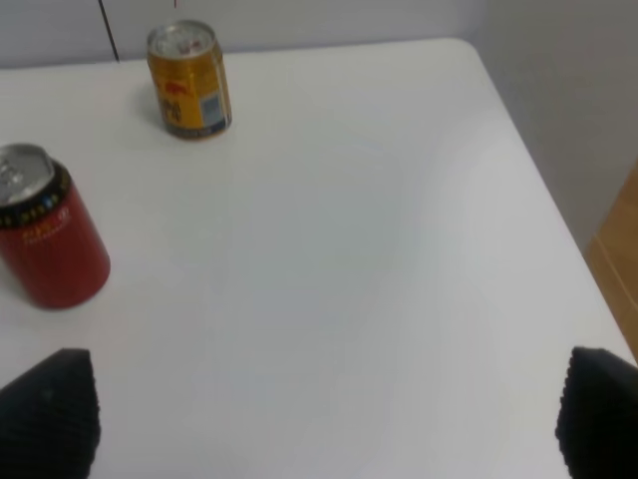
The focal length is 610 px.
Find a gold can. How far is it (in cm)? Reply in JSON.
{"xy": [190, 81], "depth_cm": 51.7}
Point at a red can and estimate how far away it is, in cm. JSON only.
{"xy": [45, 240], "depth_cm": 39.1}
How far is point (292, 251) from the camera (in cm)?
48.1
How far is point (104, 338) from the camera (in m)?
0.43
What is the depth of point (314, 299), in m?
0.45
